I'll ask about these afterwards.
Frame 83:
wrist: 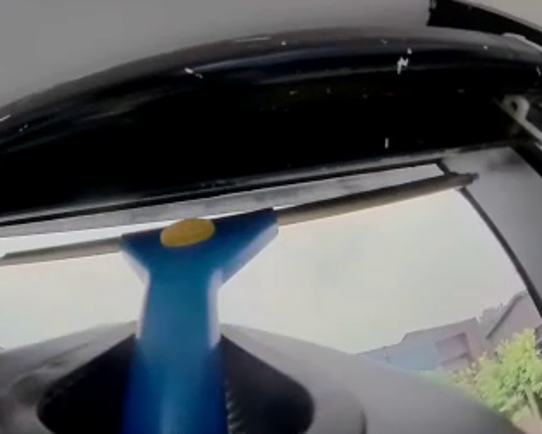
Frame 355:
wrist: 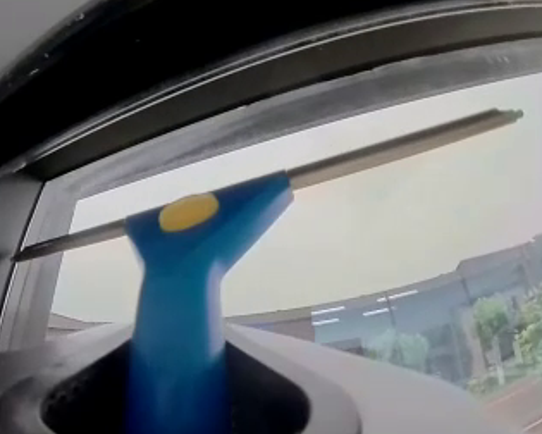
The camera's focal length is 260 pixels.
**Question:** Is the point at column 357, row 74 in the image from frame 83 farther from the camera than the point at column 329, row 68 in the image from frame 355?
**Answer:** No

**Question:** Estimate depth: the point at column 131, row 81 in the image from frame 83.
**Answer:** 0.081 m

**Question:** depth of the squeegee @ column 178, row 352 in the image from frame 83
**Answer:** 0.076 m

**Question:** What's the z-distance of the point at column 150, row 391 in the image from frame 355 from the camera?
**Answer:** 0.063 m

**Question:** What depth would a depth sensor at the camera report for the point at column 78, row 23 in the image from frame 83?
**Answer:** 0.133 m

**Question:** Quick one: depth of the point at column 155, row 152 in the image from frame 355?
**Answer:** 0.183 m

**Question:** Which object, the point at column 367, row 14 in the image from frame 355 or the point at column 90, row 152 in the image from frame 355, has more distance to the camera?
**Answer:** The point at column 90, row 152 in the image from frame 355

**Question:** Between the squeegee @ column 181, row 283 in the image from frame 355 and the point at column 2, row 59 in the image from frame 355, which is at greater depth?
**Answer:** The point at column 2, row 59 in the image from frame 355

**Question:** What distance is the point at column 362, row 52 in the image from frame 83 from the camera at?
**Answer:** 0.096 m

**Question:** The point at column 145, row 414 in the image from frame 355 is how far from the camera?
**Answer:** 0.059 m

